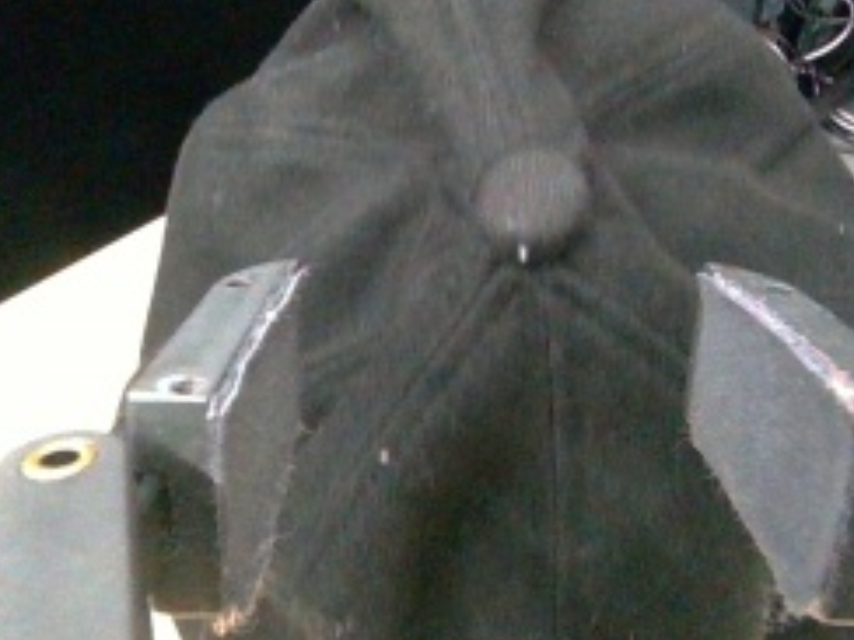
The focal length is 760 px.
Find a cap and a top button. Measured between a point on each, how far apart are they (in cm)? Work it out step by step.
Cap: pixel (523, 274), depth ≈ 13.0 cm
Top button: pixel (530, 201), depth ≈ 13.0 cm
Difference in the image plane ≈ 1.3 cm
Depth difference = 13.0 − 13.0 = 0.0 cm
Distance = √(difference in the image plane² + depth difference²) = √(1.3² + 0.0²) = 1.3 cm
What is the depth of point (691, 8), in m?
0.19
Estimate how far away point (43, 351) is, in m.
0.50
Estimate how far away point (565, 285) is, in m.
0.13
